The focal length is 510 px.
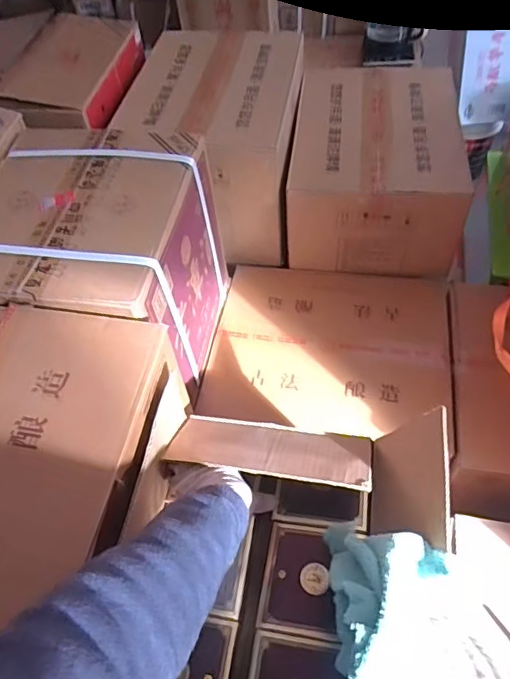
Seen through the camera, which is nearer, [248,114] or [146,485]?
[146,485]

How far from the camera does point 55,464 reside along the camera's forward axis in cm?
48.0

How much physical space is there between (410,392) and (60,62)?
35.28 inches

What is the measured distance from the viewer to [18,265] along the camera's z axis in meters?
0.65

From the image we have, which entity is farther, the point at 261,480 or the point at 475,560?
the point at 475,560

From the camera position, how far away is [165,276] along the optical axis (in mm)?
678

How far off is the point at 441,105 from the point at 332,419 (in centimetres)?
68.9

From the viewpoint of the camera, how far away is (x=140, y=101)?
974 millimetres

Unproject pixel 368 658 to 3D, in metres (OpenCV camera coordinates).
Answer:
(0.077, 0.215, 0.347)

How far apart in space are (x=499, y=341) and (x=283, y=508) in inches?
20.87

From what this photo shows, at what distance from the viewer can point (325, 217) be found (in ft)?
3.09

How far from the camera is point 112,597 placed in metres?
0.30

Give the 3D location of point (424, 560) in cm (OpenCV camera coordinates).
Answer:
(14.6, 19.1, 44.5)

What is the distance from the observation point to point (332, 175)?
928mm

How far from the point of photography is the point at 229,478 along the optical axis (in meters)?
0.52

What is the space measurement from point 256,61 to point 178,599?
3.389ft

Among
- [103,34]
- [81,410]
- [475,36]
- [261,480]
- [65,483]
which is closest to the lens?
[65,483]

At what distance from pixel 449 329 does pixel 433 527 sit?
535 millimetres

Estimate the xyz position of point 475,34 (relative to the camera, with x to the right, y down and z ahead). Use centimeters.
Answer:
(74.9, -103.7, 174.6)

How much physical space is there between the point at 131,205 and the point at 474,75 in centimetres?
167.0

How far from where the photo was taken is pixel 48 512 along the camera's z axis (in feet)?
1.50

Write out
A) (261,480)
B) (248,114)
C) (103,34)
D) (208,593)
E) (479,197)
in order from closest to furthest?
(208,593) → (261,480) → (248,114) → (103,34) → (479,197)

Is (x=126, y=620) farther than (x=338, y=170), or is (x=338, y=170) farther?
(x=338, y=170)
